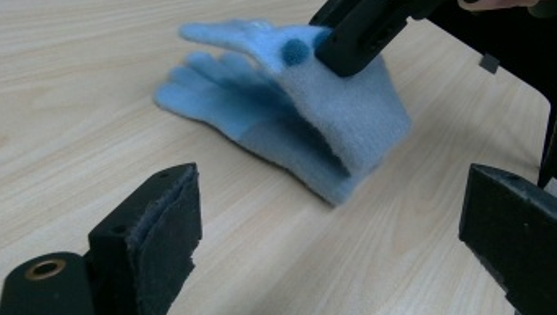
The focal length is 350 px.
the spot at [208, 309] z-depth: 13.7 cm
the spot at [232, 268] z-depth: 15.0 cm
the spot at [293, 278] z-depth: 15.5 cm
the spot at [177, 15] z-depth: 27.0 cm
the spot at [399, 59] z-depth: 34.0 cm
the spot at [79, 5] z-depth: 24.1 cm
